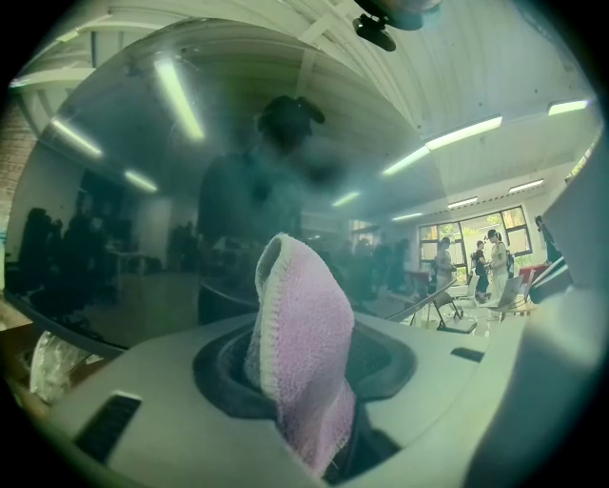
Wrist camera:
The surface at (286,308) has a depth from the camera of 2.6 inches.
